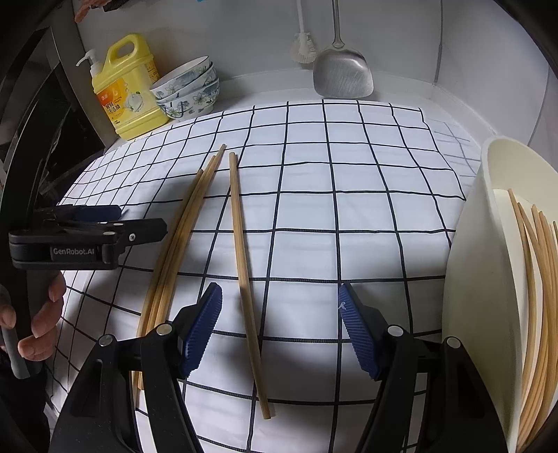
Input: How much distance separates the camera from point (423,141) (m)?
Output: 0.198 metres.
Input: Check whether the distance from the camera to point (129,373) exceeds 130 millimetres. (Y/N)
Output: N
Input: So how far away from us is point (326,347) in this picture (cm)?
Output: Roughly 11.1 centimetres from the viewpoint.
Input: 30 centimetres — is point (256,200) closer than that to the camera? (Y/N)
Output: Y
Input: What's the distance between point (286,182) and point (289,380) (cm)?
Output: It's about 15.5 centimetres.
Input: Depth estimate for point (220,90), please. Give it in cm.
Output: It's about 33.6 centimetres away.
